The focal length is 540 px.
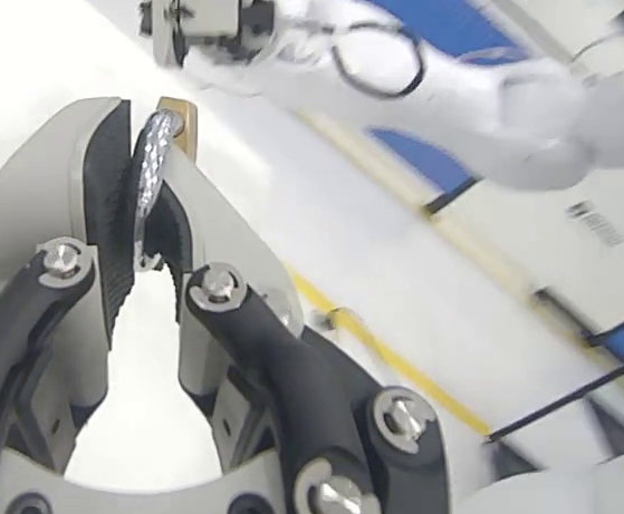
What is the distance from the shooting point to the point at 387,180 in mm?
3573

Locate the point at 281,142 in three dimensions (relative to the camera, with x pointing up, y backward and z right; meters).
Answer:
(0.573, -2.734, -0.135)

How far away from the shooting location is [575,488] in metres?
0.40

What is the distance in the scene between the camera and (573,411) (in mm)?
3295

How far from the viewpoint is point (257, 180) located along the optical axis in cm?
68.8

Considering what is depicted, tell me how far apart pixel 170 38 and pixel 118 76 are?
30.1cm

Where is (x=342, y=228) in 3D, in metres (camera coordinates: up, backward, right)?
(0.136, -2.617, 0.136)

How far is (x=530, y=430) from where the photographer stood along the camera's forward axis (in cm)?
269.5

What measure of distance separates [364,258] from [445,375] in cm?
55.4

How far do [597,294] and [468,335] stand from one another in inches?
70.25

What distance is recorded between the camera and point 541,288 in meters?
4.26

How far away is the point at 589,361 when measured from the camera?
430.8 centimetres

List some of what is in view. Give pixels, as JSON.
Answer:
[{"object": "silver shackle", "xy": [149, 171]}]

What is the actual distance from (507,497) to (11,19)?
571mm

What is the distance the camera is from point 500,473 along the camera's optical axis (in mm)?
2231
